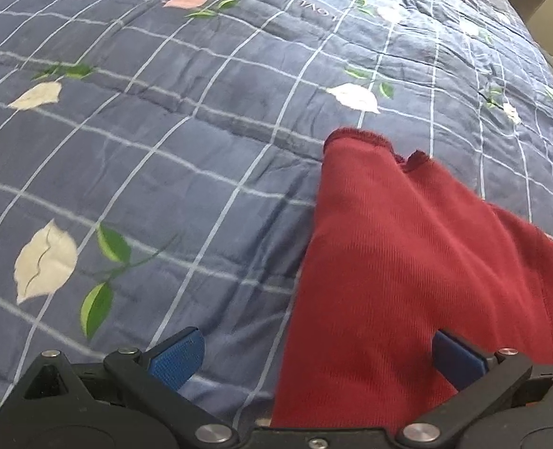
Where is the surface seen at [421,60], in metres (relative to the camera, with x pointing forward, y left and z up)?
(0.380, -0.172, 0.206)

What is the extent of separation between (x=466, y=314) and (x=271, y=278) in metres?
0.114

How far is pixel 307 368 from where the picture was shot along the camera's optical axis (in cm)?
14.2

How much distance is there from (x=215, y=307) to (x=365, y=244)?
3.56 inches

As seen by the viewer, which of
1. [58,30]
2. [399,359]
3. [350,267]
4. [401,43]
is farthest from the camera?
[401,43]

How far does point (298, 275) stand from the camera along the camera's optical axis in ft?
0.716

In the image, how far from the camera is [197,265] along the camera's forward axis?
8.01 inches

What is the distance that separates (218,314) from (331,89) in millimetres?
227

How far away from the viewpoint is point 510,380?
69mm

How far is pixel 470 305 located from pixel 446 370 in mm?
56

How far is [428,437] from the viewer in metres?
0.054

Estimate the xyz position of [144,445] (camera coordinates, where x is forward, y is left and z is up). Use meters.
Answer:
(0.053, 0.026, -0.040)

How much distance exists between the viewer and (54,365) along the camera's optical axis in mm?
81

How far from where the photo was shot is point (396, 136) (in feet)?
0.958

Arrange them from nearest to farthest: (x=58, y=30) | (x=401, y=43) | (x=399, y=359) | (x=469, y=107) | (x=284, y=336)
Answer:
(x=399, y=359) → (x=284, y=336) → (x=58, y=30) → (x=469, y=107) → (x=401, y=43)

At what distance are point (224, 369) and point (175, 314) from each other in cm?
4.0

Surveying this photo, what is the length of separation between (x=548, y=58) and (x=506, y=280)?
40.79 inches

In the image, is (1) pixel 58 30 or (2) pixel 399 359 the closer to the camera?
(2) pixel 399 359

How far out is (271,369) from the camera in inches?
7.37

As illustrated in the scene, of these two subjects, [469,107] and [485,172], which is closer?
[485,172]

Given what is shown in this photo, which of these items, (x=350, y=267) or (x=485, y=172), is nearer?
(x=350, y=267)

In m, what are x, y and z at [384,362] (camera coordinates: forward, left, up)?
(0.140, -0.046, -0.059)

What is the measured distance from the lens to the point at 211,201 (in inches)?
8.89
